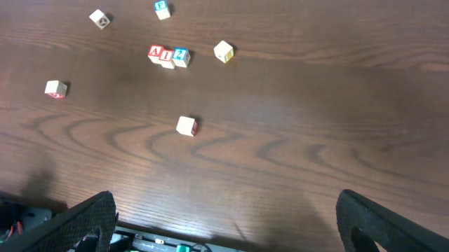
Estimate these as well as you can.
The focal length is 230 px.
How far in front of the end effector tip, along its axis, is the cube at 223,50?
A. 310 mm
B. 448 mm
B.
